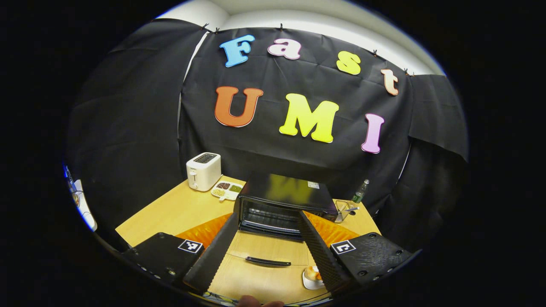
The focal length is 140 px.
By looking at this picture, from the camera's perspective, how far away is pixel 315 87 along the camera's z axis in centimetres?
70.9

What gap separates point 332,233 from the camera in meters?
0.091

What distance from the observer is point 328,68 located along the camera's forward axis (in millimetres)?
651

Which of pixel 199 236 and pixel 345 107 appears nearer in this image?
pixel 199 236

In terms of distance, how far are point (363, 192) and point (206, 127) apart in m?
1.079

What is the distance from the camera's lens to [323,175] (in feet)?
2.705

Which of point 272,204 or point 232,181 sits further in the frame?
point 232,181

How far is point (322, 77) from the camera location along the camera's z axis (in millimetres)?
680

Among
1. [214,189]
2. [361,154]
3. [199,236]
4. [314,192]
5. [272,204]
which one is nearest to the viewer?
[199,236]

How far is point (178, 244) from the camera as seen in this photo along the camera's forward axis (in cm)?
5.7

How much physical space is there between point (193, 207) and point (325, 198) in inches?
21.29

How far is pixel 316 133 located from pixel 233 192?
1.987ft

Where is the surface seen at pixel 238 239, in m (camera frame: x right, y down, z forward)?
(-0.119, 0.331, 0.389)

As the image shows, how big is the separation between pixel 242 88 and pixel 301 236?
0.954m

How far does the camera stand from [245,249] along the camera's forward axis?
35.3cm

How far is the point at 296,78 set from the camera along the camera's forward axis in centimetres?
71.0

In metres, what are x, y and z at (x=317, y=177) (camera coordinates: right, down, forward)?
(0.294, 0.144, 0.833)

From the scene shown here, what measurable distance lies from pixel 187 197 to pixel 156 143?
50.4 cm

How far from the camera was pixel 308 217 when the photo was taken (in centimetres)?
13.0

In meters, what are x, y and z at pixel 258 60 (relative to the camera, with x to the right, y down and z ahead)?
(-0.089, -0.741, 0.692)

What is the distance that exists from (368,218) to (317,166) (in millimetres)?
494

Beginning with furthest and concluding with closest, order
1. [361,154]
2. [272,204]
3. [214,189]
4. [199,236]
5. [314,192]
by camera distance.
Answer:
[361,154]
[214,189]
[314,192]
[272,204]
[199,236]
